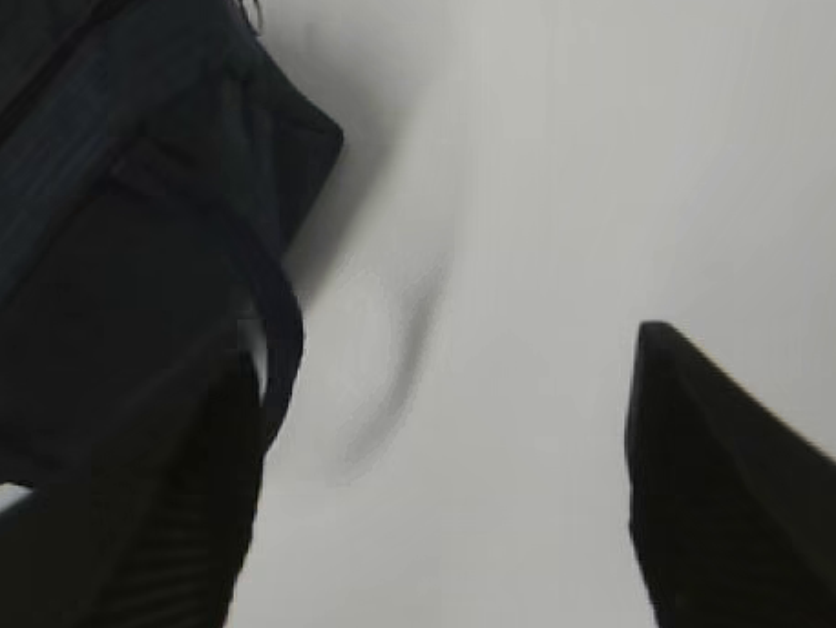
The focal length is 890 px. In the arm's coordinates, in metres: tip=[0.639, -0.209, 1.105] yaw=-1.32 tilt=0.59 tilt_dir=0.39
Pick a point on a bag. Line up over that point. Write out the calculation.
Bag: at (95, 167)
Where the gripper would land: (485, 351)
Offset right in the image ≈ -0.124 m
Offset up in the image ≈ 0.064 m
Image right, in the arm's axes = (cos(yaw), sin(yaw)) = (cos(-1.32), sin(-1.32)) = (0.248, -0.969)
Image up, in the arm's axes = (-sin(yaw), cos(yaw)) = (0.969, 0.248)
Move = offset right × image right + offset up × image up = -0.124 × (0.248, -0.969) + 0.064 × (0.969, 0.248) = (0.031, 0.136) m
Target = tip + move = (0.639, -0.209) + (0.031, 0.136) = (0.670, -0.073) m
Length of the move = √(0.031² + 0.136²) = 0.139 m
Lined up before moving (within 0.02 m)? 0.139 ≥ 0.02, so no
